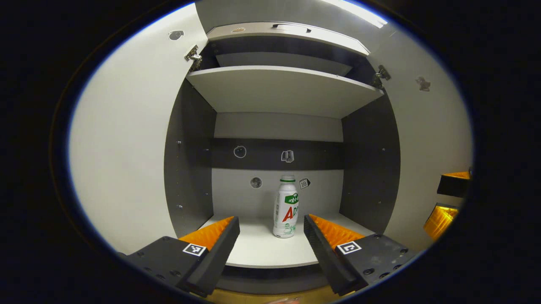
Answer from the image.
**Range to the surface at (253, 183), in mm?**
I'd estimate 459 mm.

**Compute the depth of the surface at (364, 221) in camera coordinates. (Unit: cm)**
I'd say 29.2 cm.

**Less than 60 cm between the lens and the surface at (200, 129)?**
yes

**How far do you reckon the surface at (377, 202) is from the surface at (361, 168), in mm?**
It's about 142 mm.

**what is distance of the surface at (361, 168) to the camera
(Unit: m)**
The camera is 0.365 m from the surface at (361, 168).

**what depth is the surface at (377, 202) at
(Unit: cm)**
Roughly 26.2 cm from the viewpoint.

